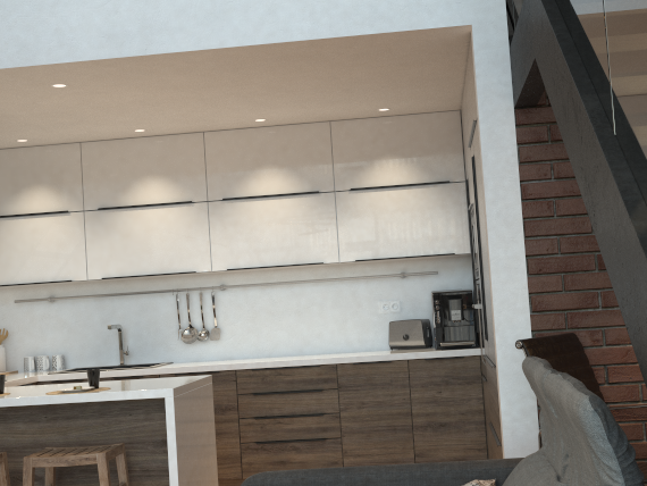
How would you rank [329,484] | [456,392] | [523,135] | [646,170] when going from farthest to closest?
[456,392], [523,135], [329,484], [646,170]

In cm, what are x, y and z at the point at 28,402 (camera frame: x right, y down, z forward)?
(-137, 74, 468)

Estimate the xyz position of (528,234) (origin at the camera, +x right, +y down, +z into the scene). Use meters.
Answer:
(0.91, -0.04, 4.46)

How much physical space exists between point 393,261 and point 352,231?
0.45 m

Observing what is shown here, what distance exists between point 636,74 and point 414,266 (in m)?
4.83

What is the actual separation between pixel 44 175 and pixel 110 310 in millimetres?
1047

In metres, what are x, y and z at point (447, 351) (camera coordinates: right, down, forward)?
(0.77, 0.67, 6.25)

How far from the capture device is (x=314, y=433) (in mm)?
6333

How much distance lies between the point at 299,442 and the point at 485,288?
189 centimetres

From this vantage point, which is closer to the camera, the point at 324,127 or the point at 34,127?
the point at 34,127

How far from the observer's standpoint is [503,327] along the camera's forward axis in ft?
14.6

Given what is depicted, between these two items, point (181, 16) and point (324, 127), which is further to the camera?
point (324, 127)

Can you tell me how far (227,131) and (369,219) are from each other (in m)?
1.13

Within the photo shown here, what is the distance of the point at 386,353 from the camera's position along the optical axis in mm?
6363

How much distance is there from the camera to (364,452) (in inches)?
248

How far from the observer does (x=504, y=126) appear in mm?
4500

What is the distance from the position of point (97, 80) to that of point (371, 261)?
7.84ft

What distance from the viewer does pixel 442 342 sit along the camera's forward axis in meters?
6.36

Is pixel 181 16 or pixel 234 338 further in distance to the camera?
pixel 234 338

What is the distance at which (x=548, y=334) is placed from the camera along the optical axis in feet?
14.5

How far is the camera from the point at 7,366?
7.19 m

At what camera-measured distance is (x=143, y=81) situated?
17.1 feet

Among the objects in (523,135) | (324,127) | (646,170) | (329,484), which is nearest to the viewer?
(646,170)
